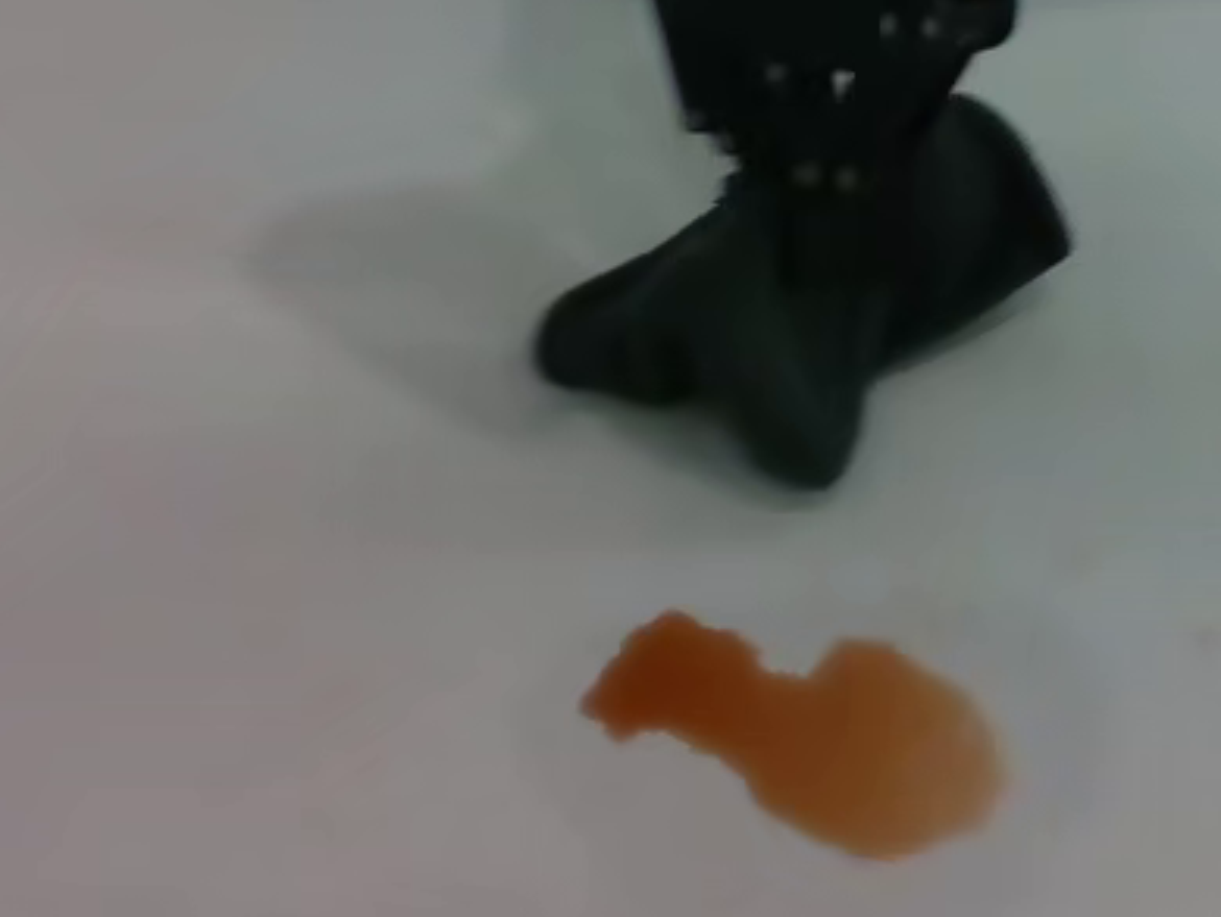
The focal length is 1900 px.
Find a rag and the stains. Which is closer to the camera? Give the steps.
Rag: at (812, 280), depth ≈ 39.9 cm
Stains: at (812, 724), depth ≈ 35.9 cm
Comparison: 35.9 < 39.9
Closer: stains
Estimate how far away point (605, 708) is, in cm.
36.3
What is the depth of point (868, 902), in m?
0.330
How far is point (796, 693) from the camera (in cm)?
36.5
